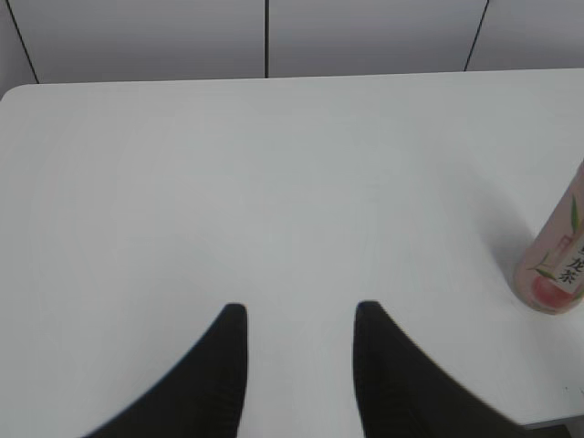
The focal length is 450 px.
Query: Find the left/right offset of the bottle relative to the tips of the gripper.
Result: 196 millimeters right, more or less.
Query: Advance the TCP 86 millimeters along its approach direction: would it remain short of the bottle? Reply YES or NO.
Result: YES
